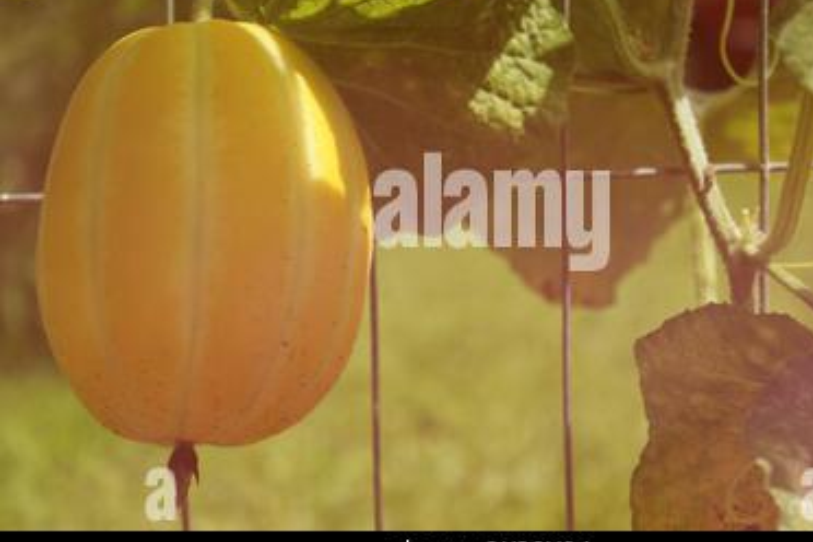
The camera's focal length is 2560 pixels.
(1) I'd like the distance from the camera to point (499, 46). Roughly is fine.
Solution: 754 millimeters.
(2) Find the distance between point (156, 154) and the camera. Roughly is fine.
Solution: 695 millimeters.
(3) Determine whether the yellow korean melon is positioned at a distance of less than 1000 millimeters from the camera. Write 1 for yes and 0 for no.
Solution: 1
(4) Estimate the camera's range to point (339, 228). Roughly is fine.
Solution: 712 millimeters.
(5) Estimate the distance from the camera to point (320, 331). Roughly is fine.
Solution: 713 millimeters.
